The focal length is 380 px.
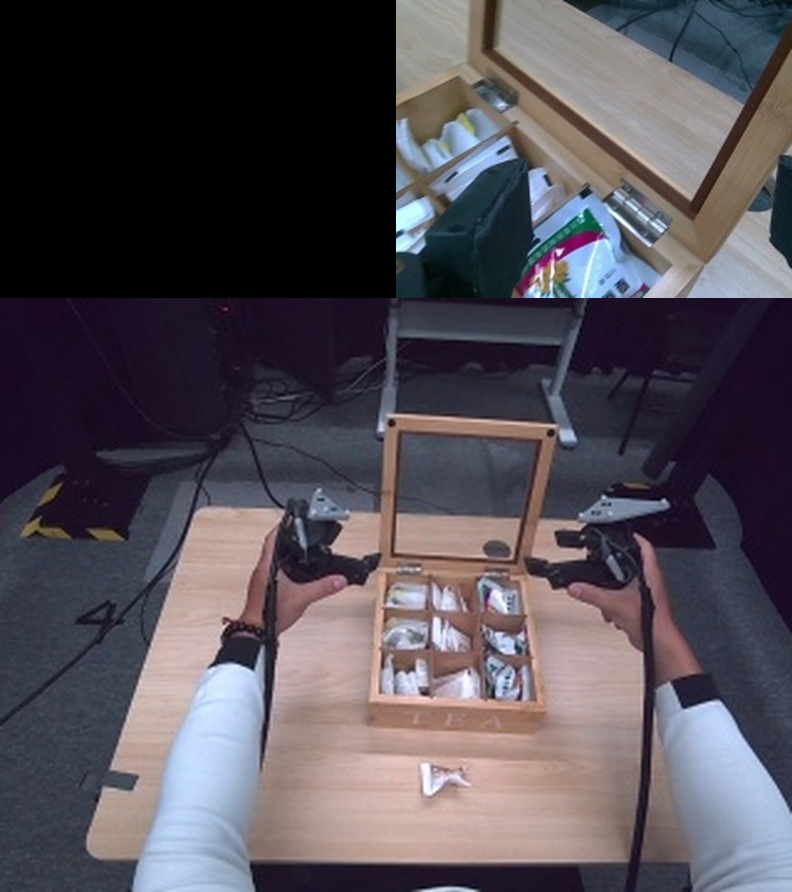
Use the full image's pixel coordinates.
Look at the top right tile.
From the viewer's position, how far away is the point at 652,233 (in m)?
0.21

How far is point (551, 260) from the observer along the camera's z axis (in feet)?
0.69

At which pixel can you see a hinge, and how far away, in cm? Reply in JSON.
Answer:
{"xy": [641, 207], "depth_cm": 21.6}

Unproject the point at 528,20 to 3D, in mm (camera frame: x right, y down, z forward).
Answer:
(-45, -89, 270)

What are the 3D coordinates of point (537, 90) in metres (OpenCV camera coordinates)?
(-0.037, -0.039, 0.258)

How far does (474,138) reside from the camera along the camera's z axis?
0.28 meters

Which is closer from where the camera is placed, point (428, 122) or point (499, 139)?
point (499, 139)

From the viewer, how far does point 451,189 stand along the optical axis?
0.23 metres

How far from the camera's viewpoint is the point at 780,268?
26.9 cm

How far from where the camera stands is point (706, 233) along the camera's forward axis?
192 mm

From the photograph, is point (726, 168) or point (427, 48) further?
point (427, 48)

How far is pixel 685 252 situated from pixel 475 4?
0.21 m

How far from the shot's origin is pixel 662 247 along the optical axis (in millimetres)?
201

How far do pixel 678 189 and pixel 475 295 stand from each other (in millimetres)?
154

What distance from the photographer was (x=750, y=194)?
170 mm

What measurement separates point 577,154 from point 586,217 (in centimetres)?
4.2

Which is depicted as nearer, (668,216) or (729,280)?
(668,216)

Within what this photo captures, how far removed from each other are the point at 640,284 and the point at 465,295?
157mm
